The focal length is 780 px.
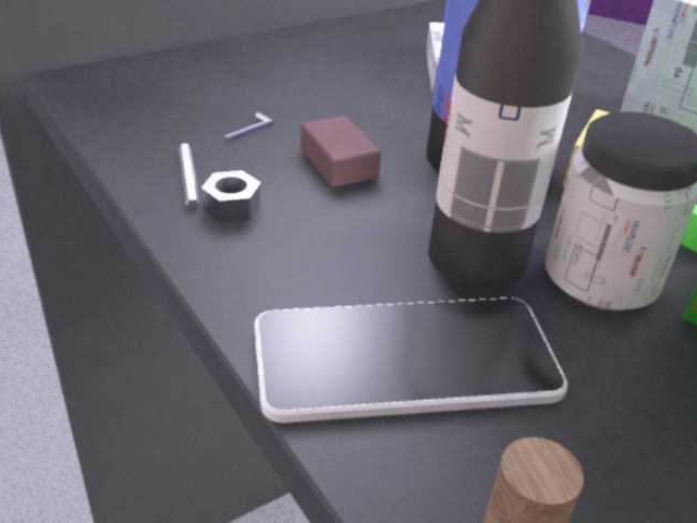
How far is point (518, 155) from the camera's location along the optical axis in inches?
15.62

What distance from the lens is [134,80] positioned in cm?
63.8

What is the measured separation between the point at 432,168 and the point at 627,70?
27.5cm

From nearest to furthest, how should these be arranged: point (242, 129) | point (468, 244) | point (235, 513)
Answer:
point (468, 244), point (242, 129), point (235, 513)

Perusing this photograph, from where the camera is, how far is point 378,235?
0.48 m

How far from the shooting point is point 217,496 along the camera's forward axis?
51.67 inches

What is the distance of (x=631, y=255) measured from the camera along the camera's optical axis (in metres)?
0.41

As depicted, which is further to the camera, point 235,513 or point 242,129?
point 235,513

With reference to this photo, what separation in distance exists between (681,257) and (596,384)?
138 millimetres

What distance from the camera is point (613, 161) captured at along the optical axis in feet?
1.28

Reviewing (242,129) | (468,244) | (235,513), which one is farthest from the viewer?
(235,513)

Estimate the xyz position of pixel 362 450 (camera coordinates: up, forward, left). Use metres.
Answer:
(-0.086, 0.353, -0.006)

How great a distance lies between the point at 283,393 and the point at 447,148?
0.16 metres

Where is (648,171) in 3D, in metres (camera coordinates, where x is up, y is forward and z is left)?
(0.044, 0.384, -0.147)

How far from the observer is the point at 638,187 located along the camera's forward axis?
39.1cm

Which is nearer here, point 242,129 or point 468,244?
point 468,244

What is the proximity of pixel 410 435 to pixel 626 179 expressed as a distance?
0.548 ft

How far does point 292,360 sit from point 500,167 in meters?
0.14

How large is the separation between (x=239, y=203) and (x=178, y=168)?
0.257ft

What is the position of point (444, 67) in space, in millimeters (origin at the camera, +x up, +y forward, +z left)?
(128, 512, -63)

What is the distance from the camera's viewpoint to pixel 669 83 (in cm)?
60.0

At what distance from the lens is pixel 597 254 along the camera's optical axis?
1.372ft
